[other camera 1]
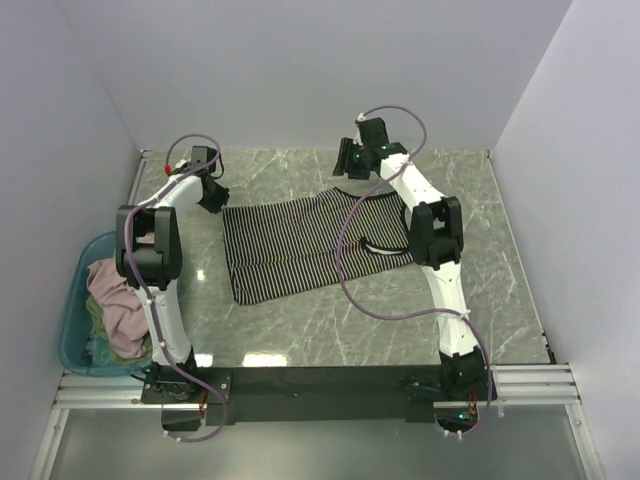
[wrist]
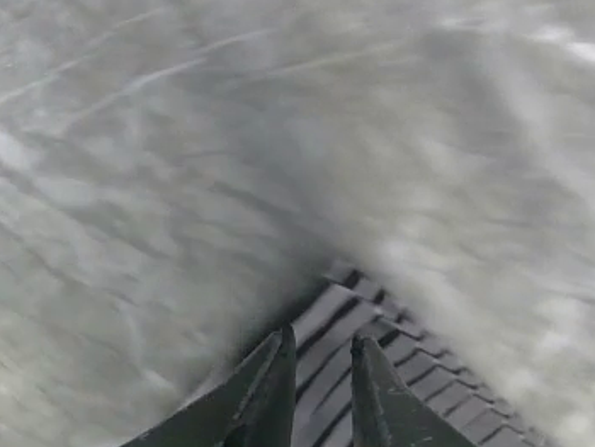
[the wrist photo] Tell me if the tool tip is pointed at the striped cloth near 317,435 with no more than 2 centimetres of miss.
No
